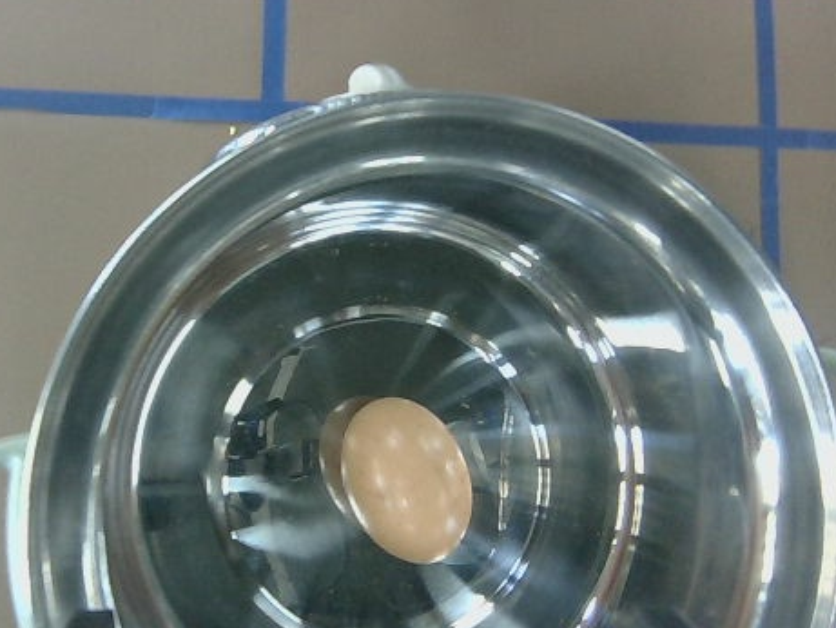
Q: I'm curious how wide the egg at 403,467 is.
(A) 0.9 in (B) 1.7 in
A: (B) 1.7 in
